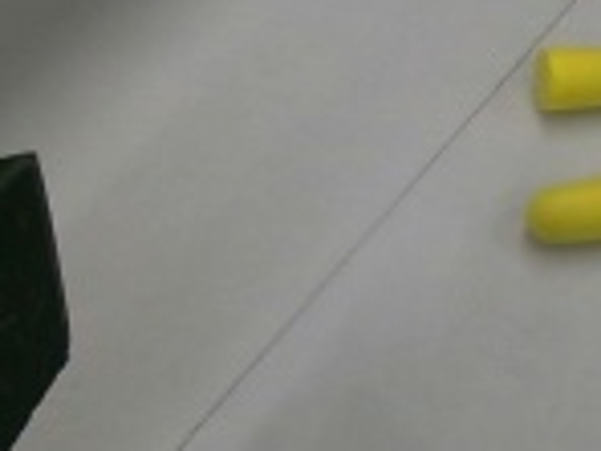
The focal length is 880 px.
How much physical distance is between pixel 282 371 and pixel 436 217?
4.2 cm

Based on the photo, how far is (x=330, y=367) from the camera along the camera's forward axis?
0.495 feet

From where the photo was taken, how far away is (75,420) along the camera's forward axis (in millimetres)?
149

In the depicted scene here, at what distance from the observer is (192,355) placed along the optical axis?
15.4 centimetres

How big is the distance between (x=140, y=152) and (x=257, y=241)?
31 millimetres

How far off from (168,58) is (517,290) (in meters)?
0.087

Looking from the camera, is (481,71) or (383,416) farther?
(481,71)

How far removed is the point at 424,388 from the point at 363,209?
0.122ft

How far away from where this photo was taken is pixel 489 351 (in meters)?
0.151

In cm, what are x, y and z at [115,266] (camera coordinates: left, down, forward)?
(3.3, 0.8, 16.4)

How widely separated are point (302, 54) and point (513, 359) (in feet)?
0.257

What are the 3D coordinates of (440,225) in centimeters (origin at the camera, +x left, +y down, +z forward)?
(-2.7, 0.0, 16.4)

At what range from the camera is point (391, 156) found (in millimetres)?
173

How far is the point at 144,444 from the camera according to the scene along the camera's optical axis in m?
0.146

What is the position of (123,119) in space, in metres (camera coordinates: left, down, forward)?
(0.035, -0.021, 0.181)

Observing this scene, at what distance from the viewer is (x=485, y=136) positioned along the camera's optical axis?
174mm

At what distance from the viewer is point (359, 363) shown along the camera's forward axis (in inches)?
5.95

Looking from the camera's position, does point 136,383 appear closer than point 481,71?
Yes

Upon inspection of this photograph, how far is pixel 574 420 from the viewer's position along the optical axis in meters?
0.143

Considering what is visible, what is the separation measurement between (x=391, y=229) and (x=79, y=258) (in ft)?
0.189

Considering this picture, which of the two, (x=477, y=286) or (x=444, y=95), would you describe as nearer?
(x=477, y=286)
